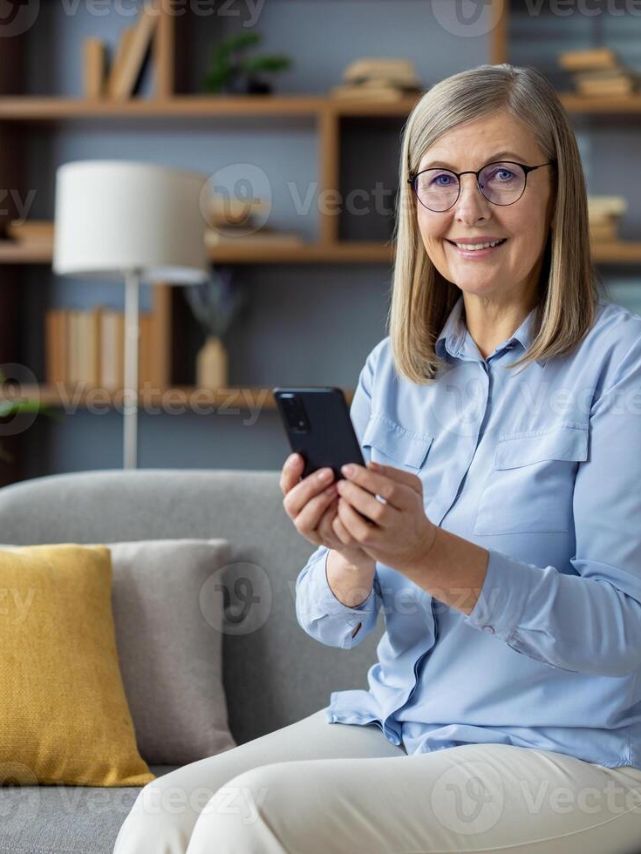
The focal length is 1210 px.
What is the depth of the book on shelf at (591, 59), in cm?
358.2
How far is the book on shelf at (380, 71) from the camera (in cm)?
361.9
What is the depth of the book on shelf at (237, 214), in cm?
370.9
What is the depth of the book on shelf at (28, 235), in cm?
373.0
